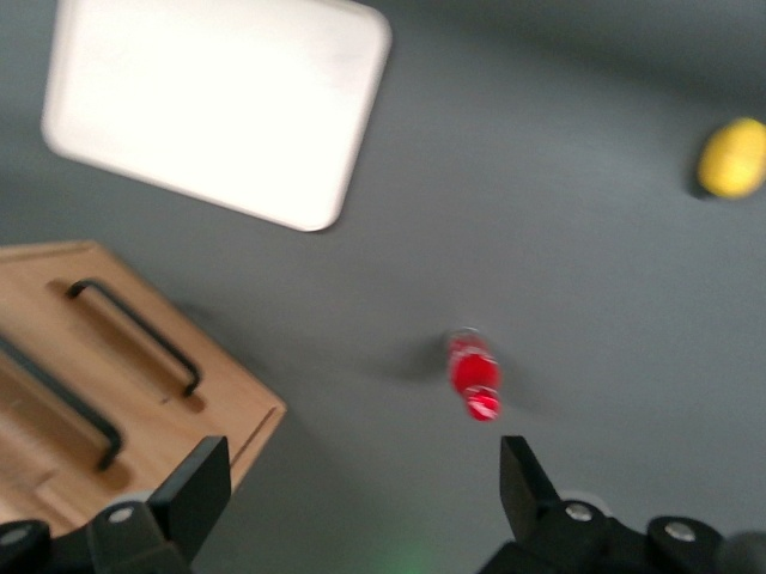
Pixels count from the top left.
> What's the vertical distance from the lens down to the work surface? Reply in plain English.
The camera is 59.4 cm above the work surface.
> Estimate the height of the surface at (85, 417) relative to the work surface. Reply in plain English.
The surface at (85, 417) is 26.6 cm above the work surface.
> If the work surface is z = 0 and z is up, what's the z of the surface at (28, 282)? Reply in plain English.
Relative to the work surface, the height of the surface at (28, 282) is 15.7 cm.
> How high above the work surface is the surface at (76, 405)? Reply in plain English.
Relative to the work surface, the height of the surface at (76, 405) is 26.6 cm.
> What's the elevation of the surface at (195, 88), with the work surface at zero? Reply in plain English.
Measured up from the work surface, the surface at (195, 88) is at 0.0 cm.
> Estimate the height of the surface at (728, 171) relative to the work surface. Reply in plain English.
The surface at (728, 171) is 3.5 cm above the work surface.
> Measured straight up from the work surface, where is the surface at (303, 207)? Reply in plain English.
Relative to the work surface, the height of the surface at (303, 207) is 0.0 cm.
